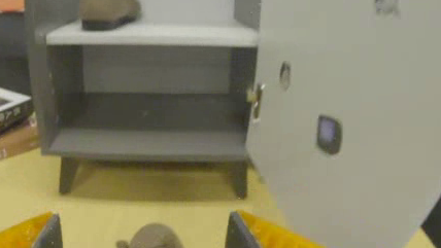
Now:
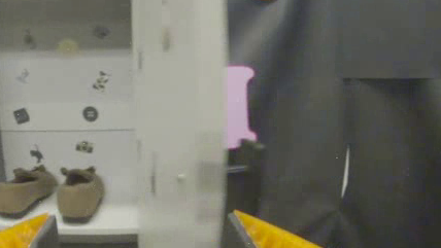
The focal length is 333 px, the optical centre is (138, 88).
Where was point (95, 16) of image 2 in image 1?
out of view
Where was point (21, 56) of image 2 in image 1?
out of view
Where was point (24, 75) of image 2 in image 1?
out of view
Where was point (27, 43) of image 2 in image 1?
out of view
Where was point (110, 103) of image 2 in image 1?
out of view
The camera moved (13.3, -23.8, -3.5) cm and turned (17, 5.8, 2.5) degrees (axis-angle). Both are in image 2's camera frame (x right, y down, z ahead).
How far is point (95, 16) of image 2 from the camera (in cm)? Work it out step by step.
In image 1: out of view, so can't triangulate
Estimated depth: about 78.1 cm
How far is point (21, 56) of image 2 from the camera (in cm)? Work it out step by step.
In image 1: out of view, so can't triangulate
Estimated depth: about 77.2 cm
